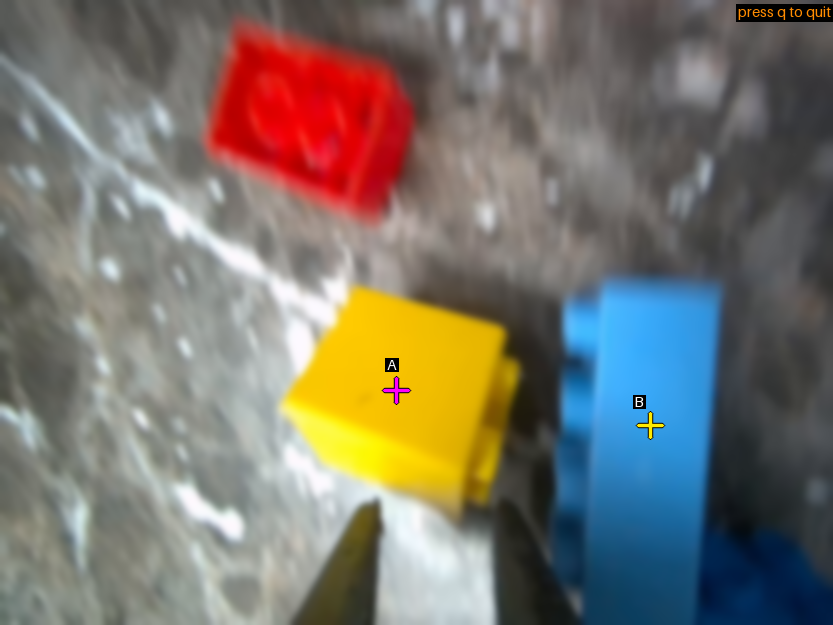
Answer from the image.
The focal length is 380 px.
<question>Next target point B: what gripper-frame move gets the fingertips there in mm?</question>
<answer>right by 40 / up by 38 / back by 9</answer>
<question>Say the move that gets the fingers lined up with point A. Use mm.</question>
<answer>left by 7 / up by 39</answer>
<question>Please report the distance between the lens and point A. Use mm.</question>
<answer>77</answer>
